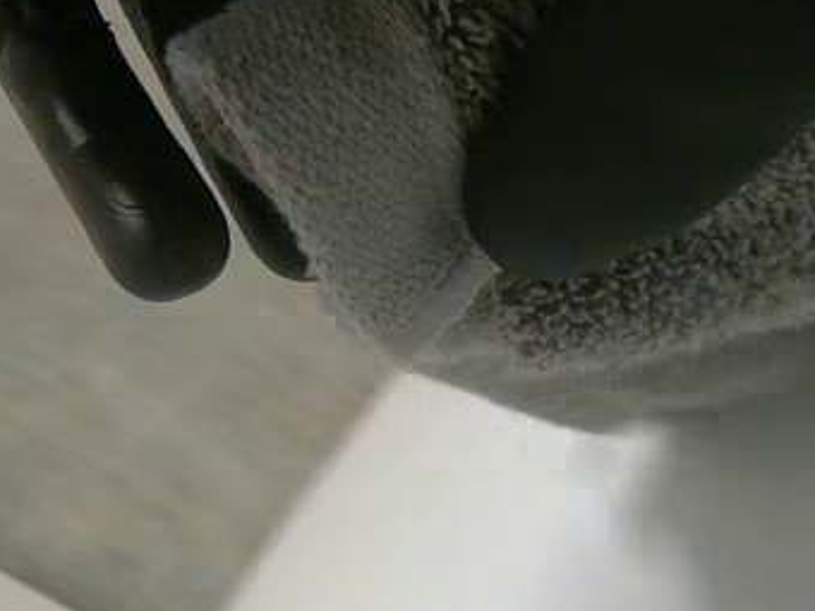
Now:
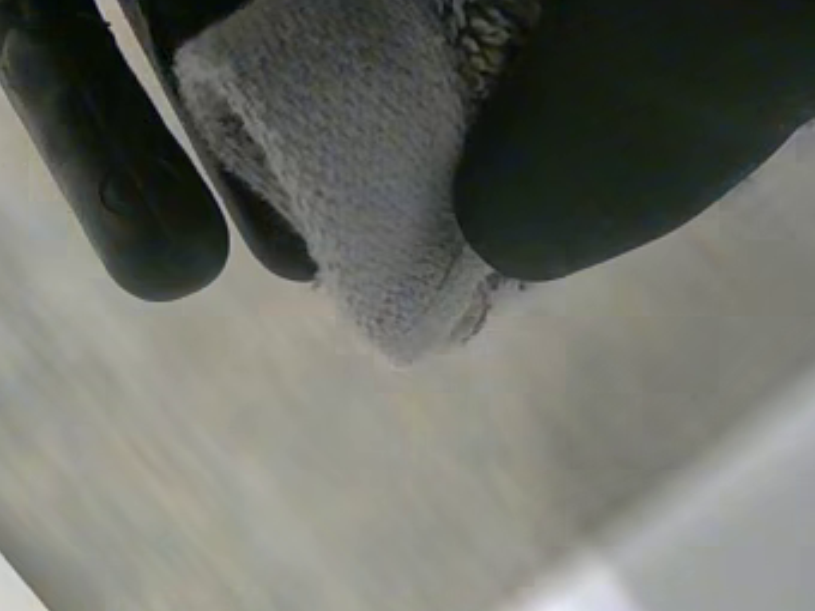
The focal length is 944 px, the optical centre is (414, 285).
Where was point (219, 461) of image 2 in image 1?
[64, 367]
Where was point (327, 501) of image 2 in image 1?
[172, 374]
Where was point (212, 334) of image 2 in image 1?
[22, 257]
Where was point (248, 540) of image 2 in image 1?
[112, 428]
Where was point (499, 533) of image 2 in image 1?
[329, 357]
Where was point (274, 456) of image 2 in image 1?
[113, 348]
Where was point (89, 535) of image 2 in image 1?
out of view
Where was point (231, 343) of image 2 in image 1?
[43, 260]
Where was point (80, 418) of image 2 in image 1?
out of view
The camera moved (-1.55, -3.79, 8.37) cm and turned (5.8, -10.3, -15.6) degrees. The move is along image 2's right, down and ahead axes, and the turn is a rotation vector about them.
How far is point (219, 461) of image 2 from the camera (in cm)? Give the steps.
Same point in image 1: (64, 367)
Lens distortion: small
With the camera's turn undone = (64, 367) rotated by (-5.8, 10.3, 15.6) degrees = (222, 386)
Parallax in y = 386 - 461 = -75 px
Pixels from centre = 386 - 285 = 101 px
Depth = (focal length × move down - pixels from centre × move ahead) / parallax = (944 × (-3.79) - 101 × 8.37) / (-75) = (-3577.76 - 845.37) / (-75) = -4423.13 / (-75) = 59.0 cm
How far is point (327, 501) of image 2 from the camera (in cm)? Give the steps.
Same point in image 1: (172, 374)
Lens distortion: small
With the camera's turn undone = (172, 374) rotated by (-5.8, 10.3, 15.6) degrees = (316, 422)
Parallax in y = 422 - 501 = -79 px
Pixels from centre = 422 - 285 = 137 px
Depth = (focal length × move down - pixels from centre × move ahead) / parallax = (944 × (-3.79) - 137 × 8.37) / (-79) = (-3577.76 - 1146.69) / (-79) = -4724.45 / (-79) = 59.8 cm
